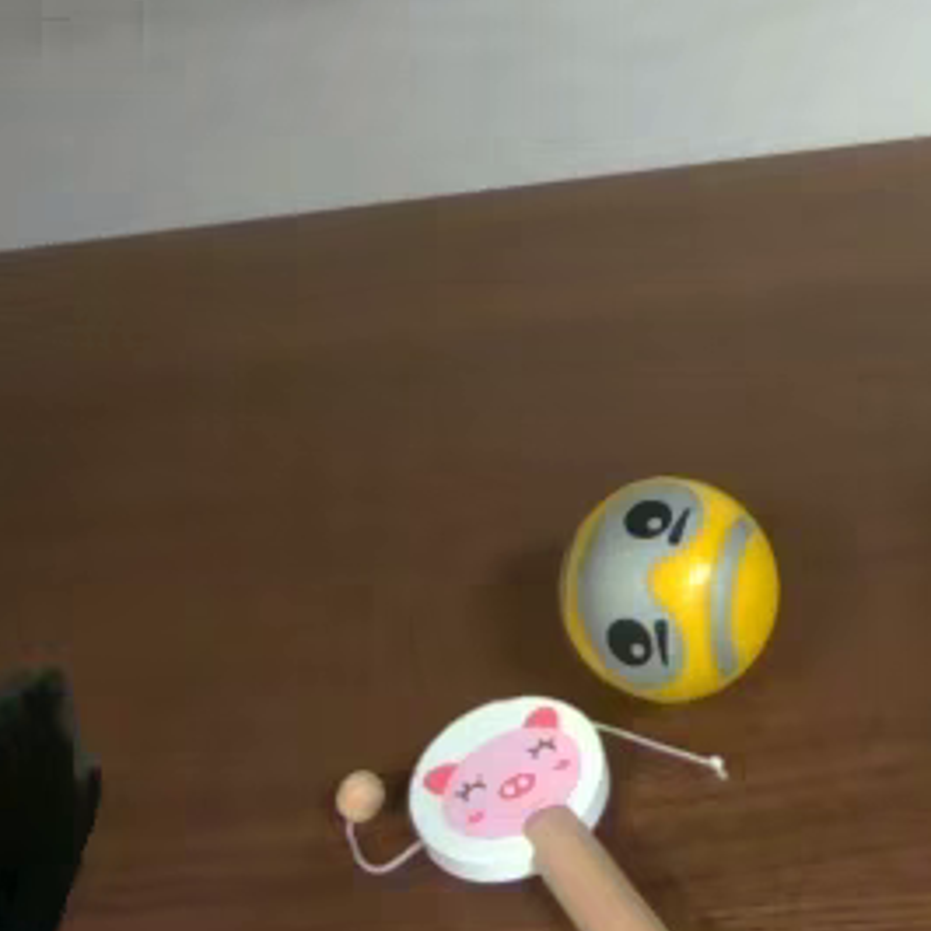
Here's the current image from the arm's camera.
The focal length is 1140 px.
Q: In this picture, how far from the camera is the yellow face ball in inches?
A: The camera is 11.0 inches from the yellow face ball.
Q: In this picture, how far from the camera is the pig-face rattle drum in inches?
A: The camera is 11.2 inches from the pig-face rattle drum.
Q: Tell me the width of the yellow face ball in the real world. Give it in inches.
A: I'd estimate 2.2 inches.
